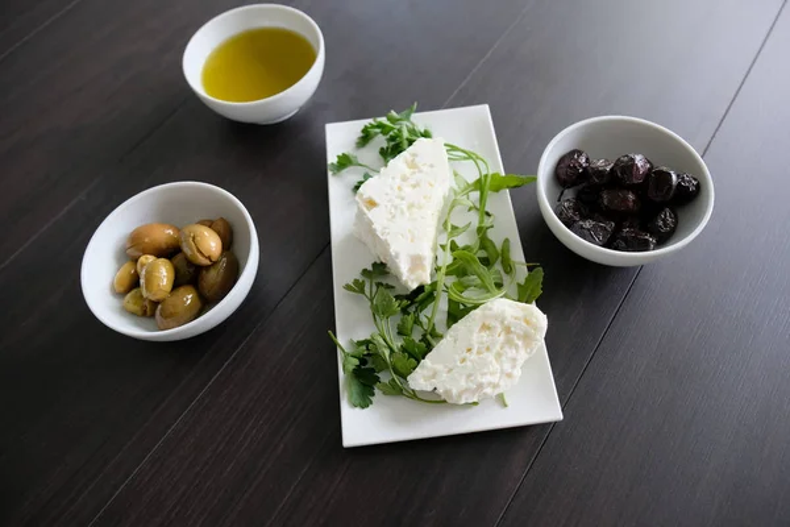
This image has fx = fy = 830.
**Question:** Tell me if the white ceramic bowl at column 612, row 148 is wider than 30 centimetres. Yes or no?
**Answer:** No.

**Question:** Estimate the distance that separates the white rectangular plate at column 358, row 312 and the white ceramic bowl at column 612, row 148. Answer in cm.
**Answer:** 20.4 centimetres.

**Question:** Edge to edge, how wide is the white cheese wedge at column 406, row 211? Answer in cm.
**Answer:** 5.3 centimetres.

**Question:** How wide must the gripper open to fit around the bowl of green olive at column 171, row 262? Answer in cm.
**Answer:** 11.8 centimetres.

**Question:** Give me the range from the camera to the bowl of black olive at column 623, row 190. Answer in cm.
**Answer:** 52.4 centimetres.

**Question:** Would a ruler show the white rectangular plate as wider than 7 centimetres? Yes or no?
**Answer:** Yes.

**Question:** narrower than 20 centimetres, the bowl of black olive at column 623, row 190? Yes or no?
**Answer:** Yes.

